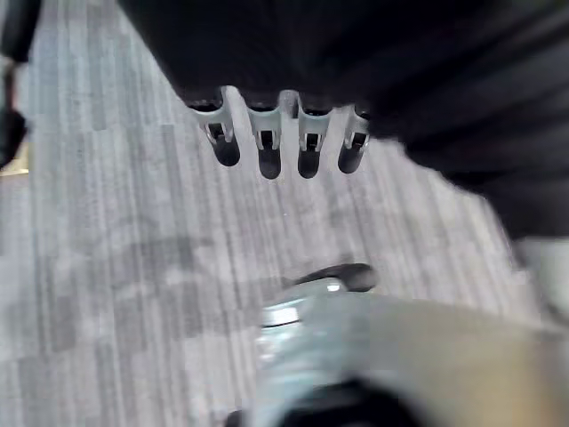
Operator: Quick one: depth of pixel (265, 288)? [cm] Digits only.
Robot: 53.4
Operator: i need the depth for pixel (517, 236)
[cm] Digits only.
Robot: 8.9
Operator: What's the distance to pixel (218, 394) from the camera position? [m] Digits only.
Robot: 0.483
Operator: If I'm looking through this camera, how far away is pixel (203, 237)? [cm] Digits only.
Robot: 55.0
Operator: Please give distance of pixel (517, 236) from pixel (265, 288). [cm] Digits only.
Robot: 47.5
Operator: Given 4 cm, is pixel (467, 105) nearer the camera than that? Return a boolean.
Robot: False
